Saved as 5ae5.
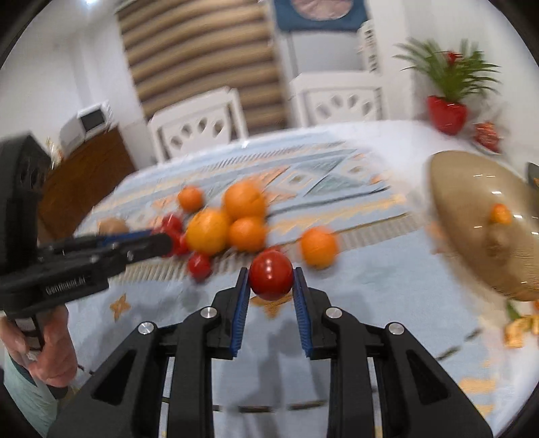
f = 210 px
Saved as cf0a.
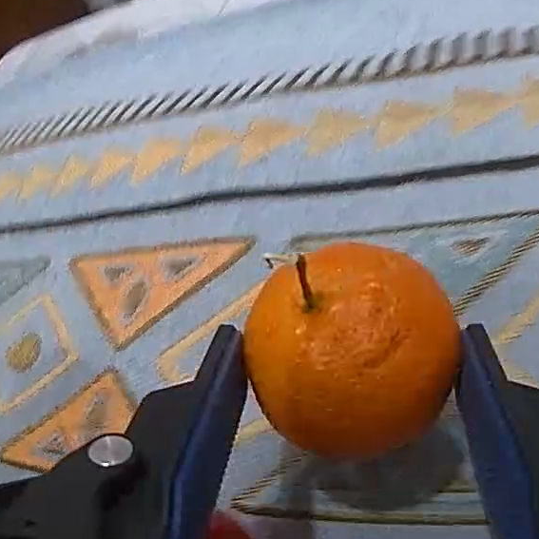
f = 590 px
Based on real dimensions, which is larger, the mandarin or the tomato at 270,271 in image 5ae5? the mandarin
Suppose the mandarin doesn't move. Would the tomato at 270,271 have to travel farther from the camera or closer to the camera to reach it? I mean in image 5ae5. farther
